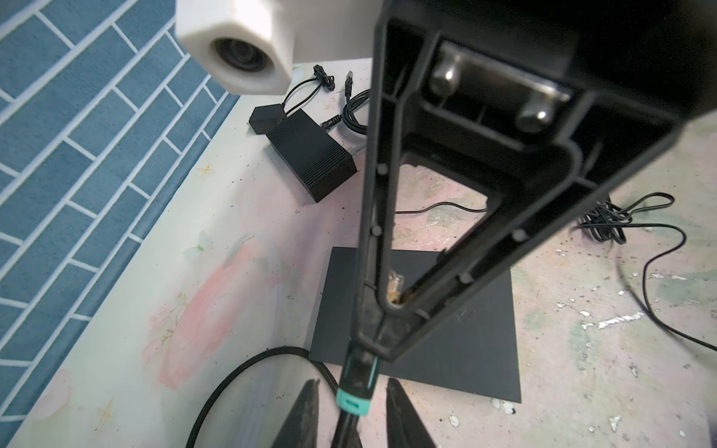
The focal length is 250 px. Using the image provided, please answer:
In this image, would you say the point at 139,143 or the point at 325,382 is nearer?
the point at 325,382

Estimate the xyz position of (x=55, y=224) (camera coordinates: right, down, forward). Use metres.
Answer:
(-0.380, -0.025, 0.324)

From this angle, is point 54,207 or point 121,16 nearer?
point 54,207

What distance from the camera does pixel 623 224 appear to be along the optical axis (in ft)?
0.705

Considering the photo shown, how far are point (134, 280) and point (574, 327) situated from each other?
511 mm

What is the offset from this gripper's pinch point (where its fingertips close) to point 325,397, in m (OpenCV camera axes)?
(-0.020, 0.077, 0.130)

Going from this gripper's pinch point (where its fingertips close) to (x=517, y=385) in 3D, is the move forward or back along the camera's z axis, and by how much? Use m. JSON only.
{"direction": "forward", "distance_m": 0.079}

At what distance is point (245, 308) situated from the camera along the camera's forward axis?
289 millimetres

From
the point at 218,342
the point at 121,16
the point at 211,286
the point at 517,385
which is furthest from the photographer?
the point at 121,16

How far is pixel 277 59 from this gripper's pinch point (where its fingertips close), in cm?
10.6

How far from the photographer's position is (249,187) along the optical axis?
1.243 feet

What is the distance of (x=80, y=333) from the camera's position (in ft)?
1.210

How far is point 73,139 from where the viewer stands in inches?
12.80

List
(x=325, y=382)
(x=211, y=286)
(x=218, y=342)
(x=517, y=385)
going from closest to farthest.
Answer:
(x=517, y=385) < (x=325, y=382) < (x=218, y=342) < (x=211, y=286)

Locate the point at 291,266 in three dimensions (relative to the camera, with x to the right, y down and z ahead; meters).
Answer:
(-0.068, 0.025, 0.297)

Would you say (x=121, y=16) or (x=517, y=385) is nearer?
(x=517, y=385)

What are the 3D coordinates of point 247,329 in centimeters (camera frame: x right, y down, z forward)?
(-11.2, 8.7, 27.7)

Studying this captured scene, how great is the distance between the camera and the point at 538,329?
20.5 cm

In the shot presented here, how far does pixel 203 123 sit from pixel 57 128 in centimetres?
20.6

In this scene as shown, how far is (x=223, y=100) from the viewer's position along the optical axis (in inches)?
20.14

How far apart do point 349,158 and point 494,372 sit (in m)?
0.251

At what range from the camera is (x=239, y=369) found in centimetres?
25.5

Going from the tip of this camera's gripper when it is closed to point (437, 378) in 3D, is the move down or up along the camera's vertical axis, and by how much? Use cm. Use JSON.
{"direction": "down", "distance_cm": 4.3}

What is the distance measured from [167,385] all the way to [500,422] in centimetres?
32.5

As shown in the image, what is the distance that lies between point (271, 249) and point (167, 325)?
15.3 centimetres

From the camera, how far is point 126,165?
38.2cm

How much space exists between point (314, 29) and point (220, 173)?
15.38 inches
